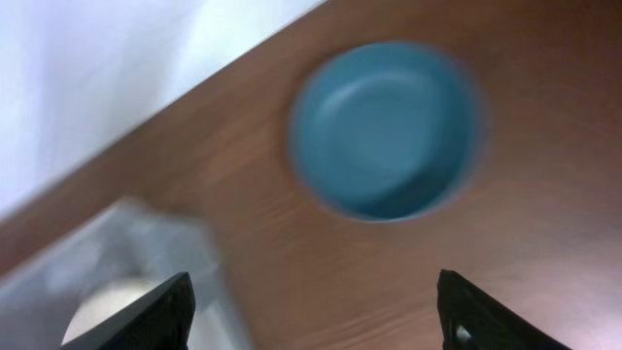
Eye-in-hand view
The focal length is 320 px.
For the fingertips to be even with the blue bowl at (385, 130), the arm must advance 30.9 cm.
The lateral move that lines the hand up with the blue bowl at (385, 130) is 9.4 cm to the right.
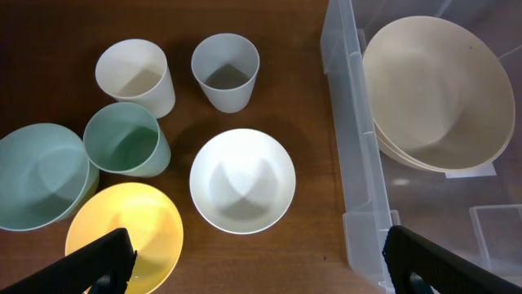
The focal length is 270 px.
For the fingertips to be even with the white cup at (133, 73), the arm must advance 27.7 cm.
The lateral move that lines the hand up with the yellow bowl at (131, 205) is 15.9 cm to the left.
